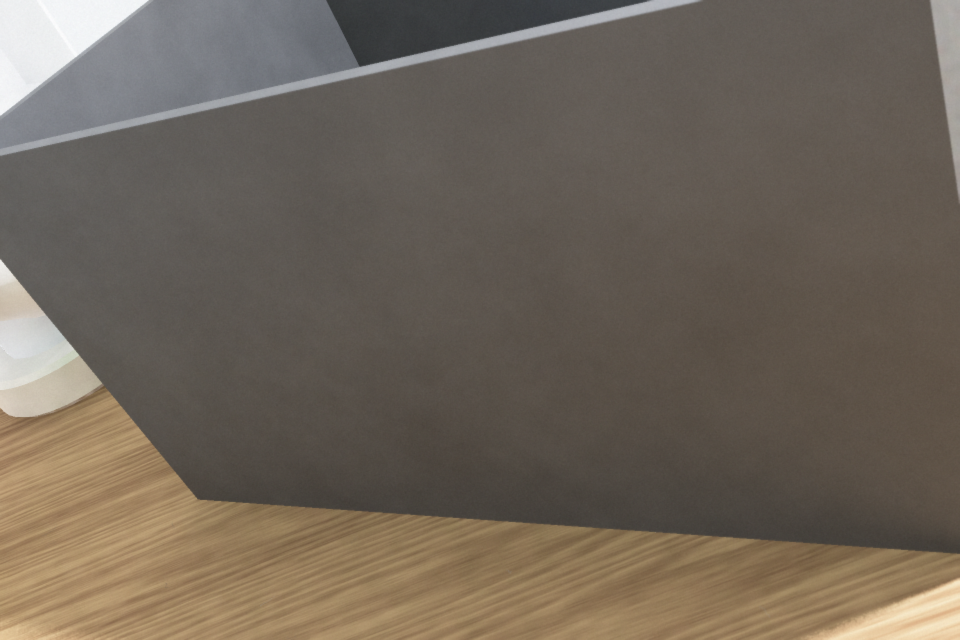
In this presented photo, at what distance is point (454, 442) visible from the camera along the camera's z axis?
0.423m

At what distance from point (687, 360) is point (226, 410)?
0.781ft

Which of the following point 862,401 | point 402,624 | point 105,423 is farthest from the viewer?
point 105,423

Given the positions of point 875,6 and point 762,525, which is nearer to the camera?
point 875,6

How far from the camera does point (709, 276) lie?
310 mm

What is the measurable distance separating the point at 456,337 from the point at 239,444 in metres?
0.171

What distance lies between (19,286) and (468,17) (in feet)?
1.103

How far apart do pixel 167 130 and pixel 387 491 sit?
0.653ft

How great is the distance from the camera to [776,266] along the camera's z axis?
0.976 ft

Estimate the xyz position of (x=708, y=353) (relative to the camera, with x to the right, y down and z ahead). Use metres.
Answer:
(0.076, 0.011, 0.332)

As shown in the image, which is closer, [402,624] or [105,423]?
[402,624]

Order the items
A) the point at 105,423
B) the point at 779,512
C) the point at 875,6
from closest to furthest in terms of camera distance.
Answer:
the point at 875,6
the point at 779,512
the point at 105,423

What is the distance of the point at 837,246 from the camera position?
28.5 cm

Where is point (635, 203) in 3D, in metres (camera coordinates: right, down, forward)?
(0.047, -0.035, 0.301)

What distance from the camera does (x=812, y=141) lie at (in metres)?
0.265

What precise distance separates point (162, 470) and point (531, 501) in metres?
0.264

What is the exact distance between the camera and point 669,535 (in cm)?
40.8

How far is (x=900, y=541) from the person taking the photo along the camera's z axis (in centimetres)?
35.9

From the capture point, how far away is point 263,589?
0.478 meters

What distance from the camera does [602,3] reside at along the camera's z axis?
1.918 feet

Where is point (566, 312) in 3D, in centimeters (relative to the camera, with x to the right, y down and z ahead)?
(3.0, -0.3, 34.4)

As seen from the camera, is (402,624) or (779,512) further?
(402,624)

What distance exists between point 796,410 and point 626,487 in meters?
0.088
